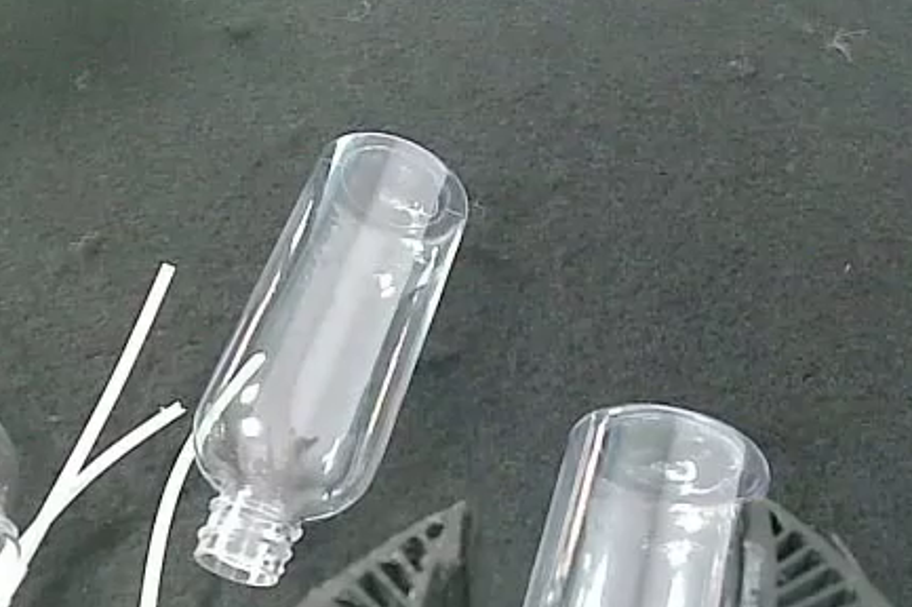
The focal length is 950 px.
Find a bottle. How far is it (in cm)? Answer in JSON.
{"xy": [344, 302], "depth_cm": 21.5}
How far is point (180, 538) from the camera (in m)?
0.218
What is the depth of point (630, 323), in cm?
23.2
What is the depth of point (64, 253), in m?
0.274
